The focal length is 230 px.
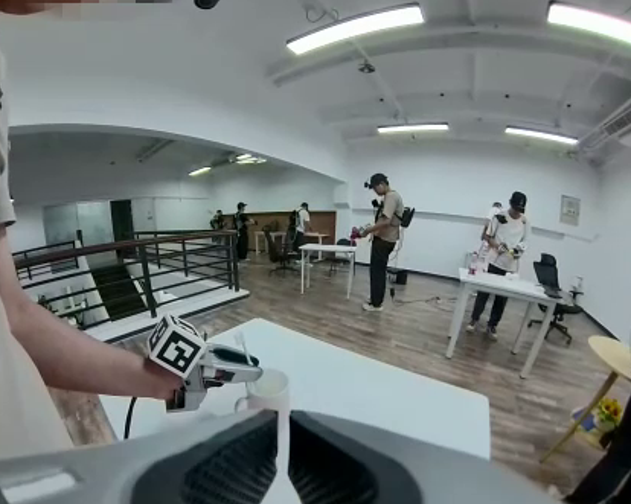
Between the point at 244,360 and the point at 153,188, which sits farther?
the point at 153,188

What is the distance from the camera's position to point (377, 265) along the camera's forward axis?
2902 millimetres

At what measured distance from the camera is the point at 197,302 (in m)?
2.786

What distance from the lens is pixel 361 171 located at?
18.286 feet

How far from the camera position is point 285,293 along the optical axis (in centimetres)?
353.5

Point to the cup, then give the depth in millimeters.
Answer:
(270, 390), 379 millimeters

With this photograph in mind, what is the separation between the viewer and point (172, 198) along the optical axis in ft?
18.398

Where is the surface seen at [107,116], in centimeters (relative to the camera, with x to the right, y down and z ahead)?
(-177.1, -131.8, 146.3)

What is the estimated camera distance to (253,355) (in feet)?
2.088

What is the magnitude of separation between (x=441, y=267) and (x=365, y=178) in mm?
2699

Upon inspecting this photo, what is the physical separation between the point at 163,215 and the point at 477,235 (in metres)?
7.612

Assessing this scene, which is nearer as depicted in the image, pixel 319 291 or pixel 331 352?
pixel 331 352

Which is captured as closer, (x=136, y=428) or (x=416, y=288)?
(x=136, y=428)

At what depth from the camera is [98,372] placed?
0.677 ft

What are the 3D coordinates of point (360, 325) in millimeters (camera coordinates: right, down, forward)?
(532, 829, 2546)

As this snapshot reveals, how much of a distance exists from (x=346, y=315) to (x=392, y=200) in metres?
1.505

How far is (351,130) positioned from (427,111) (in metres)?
1.812

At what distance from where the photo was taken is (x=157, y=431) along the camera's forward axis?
30.2 cm
